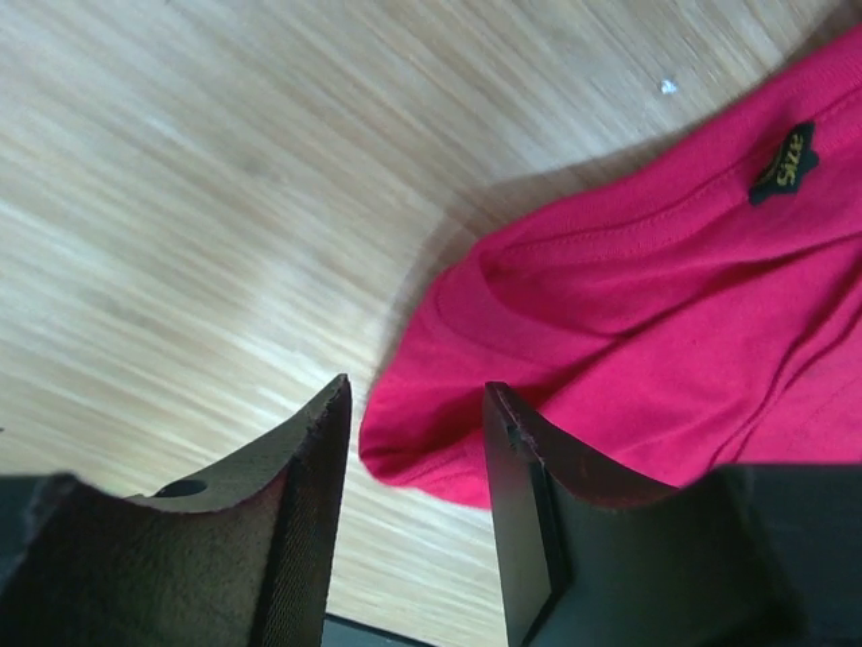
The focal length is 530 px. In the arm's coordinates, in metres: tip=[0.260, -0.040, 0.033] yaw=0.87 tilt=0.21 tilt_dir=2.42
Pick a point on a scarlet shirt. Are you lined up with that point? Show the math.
Scarlet shirt: at (675, 320)
Going straight down, the gripper lands at: (420, 345)
Gap right in the picture ~ 0.076 m
Gap up in the picture ~ 0.013 m
Picture right, in the arm's axes = (cos(yaw), sin(yaw)) = (cos(0.87), sin(0.87)) = (0.645, 0.764)
Picture up, in the arm's axes = (-sin(yaw), cos(yaw)) = (-0.764, 0.645)
Move = gap right * picture right + gap up * picture up = 0.076 * (0.645, 0.764) + 0.013 * (-0.764, 0.645) = (0.039, 0.066) m
Goal = tip + move = (0.260, -0.040) + (0.039, 0.066) = (0.299, 0.026) m
Length of the move = sqrt(0.039**2 + 0.066**2) = 0.077 m
Lined up (within 0.02 m)? 0.077 >= 0.02, so no
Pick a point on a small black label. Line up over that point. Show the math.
Small black label: at (795, 158)
Going straight down, the gripper lands at: (420, 345)
Gap right in the picture ~ 0.088 m
Gap up in the picture ~ 0.063 m
Picture right, in the arm's axes = (cos(yaw), sin(yaw)) = (cos(0.87), sin(0.87)) = (0.645, 0.764)
Picture up, in the arm's axes = (-sin(yaw), cos(yaw)) = (-0.764, 0.645)
Move = gap right * picture right + gap up * picture up = 0.088 * (0.645, 0.764) + 0.063 * (-0.764, 0.645) = (0.009, 0.108) m
Goal = tip + move = (0.260, -0.040) + (0.009, 0.108) = (0.269, 0.068) m
Length of the move = sqrt(0.009**2 + 0.108**2) = 0.108 m
Lined up before moving (within 0.02 m)? 0.108 >= 0.02, so no
